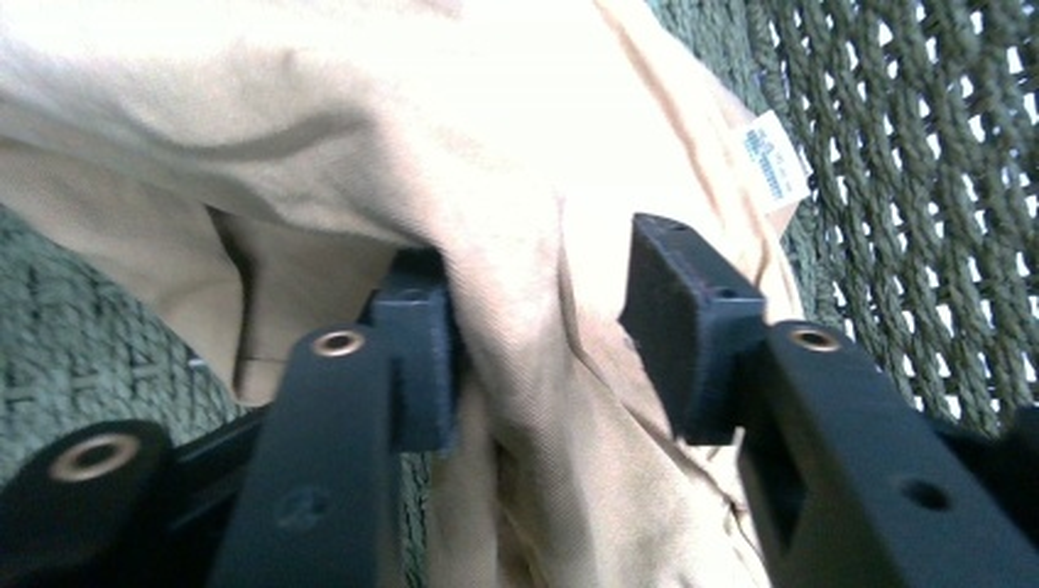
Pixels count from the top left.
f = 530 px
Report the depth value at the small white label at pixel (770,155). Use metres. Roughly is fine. Somewhere near 0.18 metres.
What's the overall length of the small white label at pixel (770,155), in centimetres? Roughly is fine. Roughly 3 centimetres.
